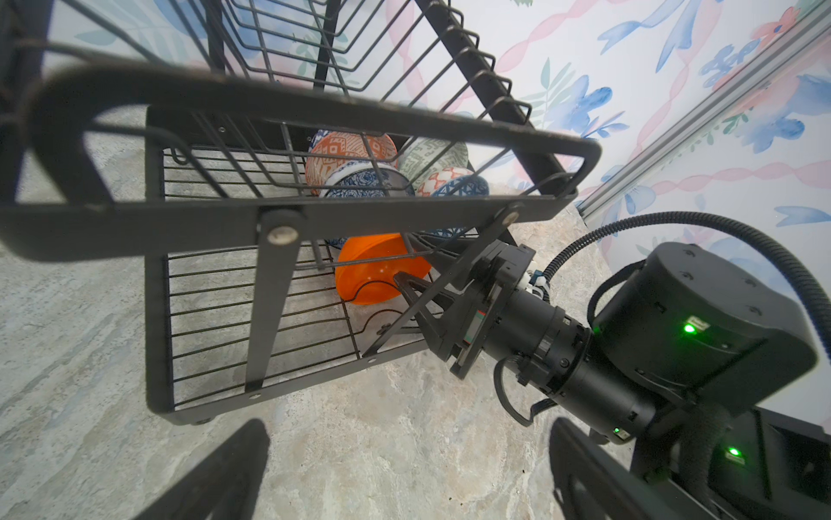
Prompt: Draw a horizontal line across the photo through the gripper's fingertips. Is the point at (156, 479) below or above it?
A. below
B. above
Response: A

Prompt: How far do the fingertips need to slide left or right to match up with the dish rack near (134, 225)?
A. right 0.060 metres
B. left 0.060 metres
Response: B

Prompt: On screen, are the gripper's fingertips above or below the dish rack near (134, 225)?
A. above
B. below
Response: B

